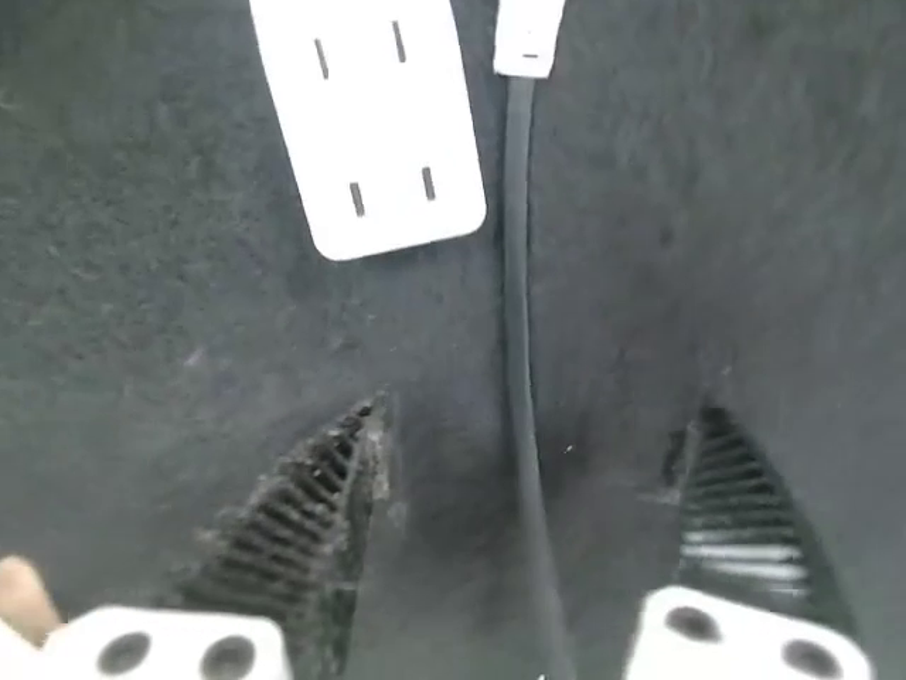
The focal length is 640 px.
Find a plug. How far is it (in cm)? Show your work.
Position in the image: (531, 34)
Endpoints: (496, 33), (556, 40)
Apparent size = sqrt((556 - 496)**2 + (40 - 33)**2) = 60 px
Physical size ~ 1.2 cm
Distance = focal length * physical size / apparent size = 640 * 1.2 / 60 = 12.8 cm
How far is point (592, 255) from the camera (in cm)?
13.9
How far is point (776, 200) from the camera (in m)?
0.141
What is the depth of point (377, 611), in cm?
16.6
